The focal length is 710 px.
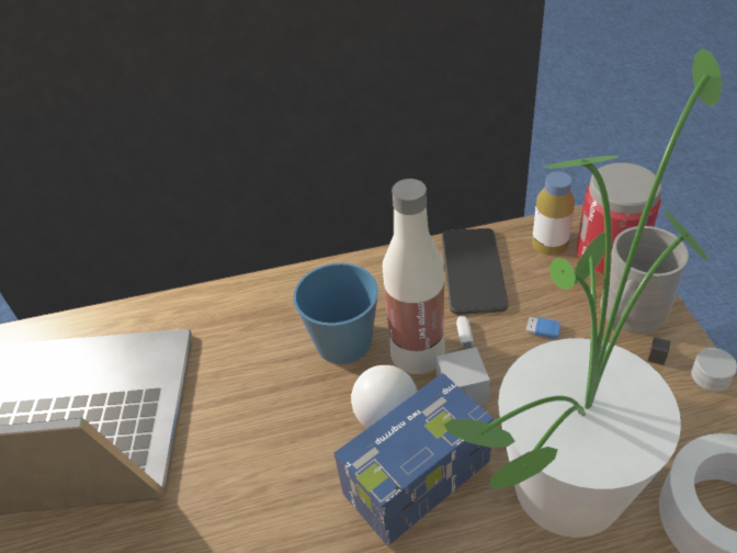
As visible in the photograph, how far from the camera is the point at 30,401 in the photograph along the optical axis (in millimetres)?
773

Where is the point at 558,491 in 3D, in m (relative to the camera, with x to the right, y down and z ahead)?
(0.148, 0.167, 0.545)

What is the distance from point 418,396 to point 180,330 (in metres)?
0.316

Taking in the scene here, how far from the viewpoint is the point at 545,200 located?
83.2 centimetres

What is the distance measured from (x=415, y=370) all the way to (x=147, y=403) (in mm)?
284

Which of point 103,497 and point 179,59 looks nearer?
point 103,497

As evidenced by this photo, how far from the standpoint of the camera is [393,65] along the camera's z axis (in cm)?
106.7

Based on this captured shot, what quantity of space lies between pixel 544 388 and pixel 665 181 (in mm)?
1828

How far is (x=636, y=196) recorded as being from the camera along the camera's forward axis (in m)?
0.773

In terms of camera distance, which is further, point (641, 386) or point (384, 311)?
point (384, 311)

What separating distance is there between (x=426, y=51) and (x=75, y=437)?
758 mm

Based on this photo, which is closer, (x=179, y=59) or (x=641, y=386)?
(x=641, y=386)

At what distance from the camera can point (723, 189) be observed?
2142 millimetres

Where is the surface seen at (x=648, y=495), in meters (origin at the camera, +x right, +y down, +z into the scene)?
(0.261, 0.204, 0.648)

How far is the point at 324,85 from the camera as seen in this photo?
1067 mm

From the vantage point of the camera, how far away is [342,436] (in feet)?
2.371

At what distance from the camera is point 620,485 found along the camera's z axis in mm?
520
